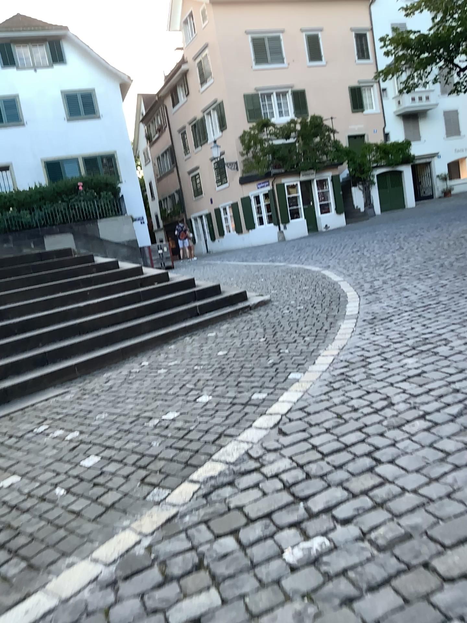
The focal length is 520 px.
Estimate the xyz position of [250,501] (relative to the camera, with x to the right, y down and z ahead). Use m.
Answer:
(0.08, 0.91, 2.41)

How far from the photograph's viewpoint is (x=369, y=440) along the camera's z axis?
9.04 ft

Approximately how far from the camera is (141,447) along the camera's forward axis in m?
3.20

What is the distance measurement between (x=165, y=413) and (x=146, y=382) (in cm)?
95

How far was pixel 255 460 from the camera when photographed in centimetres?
281

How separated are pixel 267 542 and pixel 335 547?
0.91ft

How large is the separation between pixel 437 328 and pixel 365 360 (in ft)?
2.88

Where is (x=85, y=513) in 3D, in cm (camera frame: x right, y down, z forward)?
(-73, 103, 256)

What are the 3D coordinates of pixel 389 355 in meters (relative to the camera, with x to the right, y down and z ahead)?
(1.24, 0.40, 4.10)

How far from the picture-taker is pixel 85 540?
2.34m

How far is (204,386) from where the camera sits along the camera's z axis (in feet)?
13.9

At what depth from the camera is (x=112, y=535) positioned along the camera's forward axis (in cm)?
235

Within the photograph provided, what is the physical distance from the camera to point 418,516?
2029 millimetres

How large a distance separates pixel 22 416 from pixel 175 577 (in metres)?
2.64

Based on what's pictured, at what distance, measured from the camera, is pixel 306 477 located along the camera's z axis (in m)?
2.52

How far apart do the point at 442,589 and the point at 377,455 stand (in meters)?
0.94

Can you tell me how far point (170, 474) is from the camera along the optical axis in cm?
282
